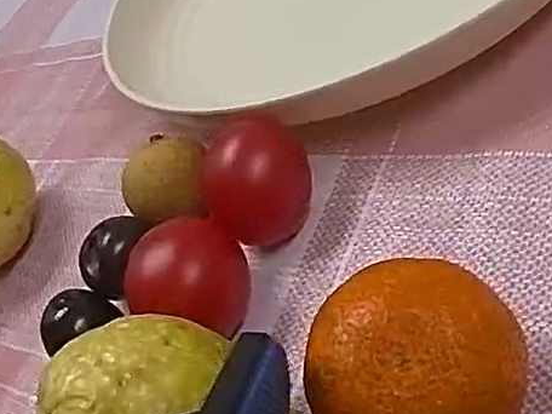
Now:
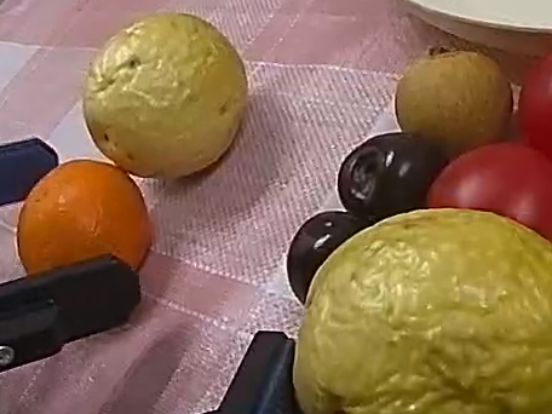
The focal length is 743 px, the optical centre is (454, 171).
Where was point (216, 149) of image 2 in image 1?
[11, 245]
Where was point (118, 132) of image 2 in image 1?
out of view
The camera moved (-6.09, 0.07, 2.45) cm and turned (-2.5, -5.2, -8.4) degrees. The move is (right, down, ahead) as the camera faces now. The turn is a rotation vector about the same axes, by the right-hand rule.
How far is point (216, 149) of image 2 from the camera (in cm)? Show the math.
Match in image 1: (11, 245)
Lens distortion: too large to triangulate
Depth by eye: about 20.0 cm
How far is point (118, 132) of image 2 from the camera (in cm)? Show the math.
Match in image 1: out of view, so can't triangulate
Depth by eye: about 18.3 cm
